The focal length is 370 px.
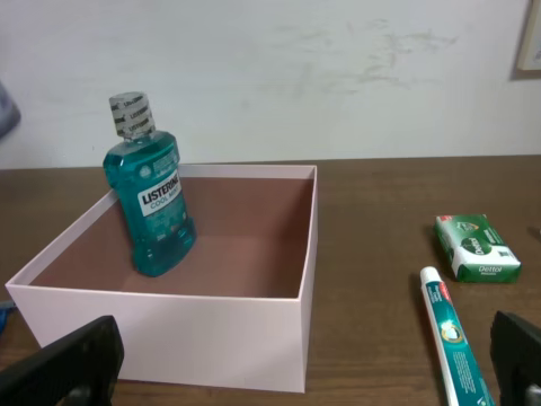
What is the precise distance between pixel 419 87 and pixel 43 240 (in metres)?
0.56

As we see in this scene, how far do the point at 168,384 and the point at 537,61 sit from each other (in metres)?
0.63

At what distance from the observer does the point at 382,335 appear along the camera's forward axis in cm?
29.6

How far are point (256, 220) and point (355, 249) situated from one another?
116mm

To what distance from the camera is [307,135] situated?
1.999ft

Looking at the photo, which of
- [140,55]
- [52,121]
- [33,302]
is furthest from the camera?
[52,121]

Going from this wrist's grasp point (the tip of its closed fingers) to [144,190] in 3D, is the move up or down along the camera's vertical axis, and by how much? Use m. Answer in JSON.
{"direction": "up", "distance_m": 0.046}

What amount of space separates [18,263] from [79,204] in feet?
0.43

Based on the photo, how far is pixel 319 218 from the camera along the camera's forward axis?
46.2cm

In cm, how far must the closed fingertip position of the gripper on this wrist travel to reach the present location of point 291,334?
13.7

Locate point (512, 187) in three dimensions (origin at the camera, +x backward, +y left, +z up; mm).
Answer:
(-499, -348, 22)

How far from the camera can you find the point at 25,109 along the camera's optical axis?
24.51 inches

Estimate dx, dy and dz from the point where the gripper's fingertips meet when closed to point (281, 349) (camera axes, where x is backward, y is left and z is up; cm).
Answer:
(-13.7, -0.1, -5.8)

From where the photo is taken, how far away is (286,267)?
38.1 cm

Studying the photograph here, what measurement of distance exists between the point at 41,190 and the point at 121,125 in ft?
1.14

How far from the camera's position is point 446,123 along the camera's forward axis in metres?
0.58

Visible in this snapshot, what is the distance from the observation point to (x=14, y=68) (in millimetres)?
589

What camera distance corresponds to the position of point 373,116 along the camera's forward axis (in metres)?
0.58

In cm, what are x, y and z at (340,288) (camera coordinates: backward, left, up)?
(-34.8, -6.8, -8.2)

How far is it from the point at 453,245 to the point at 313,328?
0.17m

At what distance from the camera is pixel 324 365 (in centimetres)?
27.7

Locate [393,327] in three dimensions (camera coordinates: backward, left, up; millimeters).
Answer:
(-302, -105, -105)

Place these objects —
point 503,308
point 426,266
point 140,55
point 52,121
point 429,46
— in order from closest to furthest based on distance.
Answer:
point 503,308
point 426,266
point 429,46
point 140,55
point 52,121

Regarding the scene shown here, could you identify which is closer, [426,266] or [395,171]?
[426,266]

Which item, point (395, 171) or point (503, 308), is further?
point (395, 171)

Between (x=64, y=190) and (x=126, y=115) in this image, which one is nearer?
(x=126, y=115)

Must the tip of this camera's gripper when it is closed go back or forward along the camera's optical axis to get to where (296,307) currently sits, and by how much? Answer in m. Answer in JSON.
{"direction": "forward", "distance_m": 0.116}
